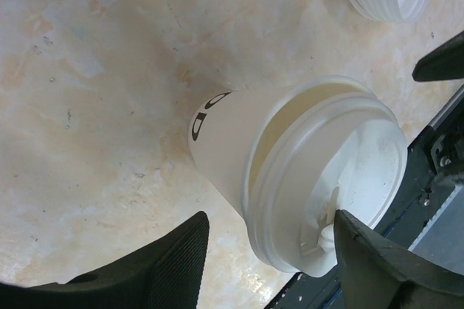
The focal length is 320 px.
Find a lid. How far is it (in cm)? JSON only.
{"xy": [336, 161], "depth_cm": 12.5}
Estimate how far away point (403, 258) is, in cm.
8.9
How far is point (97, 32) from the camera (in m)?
0.176
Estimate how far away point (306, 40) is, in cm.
24.8
